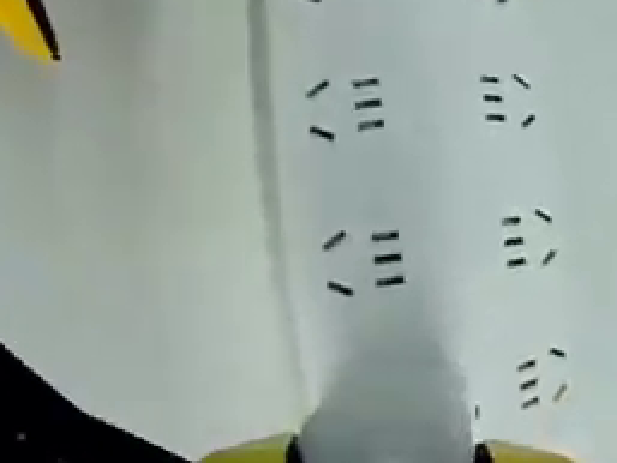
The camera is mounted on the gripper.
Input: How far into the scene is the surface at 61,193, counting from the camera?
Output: ~16.7 cm.
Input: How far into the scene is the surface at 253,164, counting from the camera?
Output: ~17.1 cm.
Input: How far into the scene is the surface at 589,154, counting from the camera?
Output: ~17.8 cm.
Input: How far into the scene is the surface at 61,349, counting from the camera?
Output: ~16.3 cm.
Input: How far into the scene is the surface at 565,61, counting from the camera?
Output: ~18.0 cm.
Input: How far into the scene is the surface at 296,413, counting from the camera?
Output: ~16.7 cm.
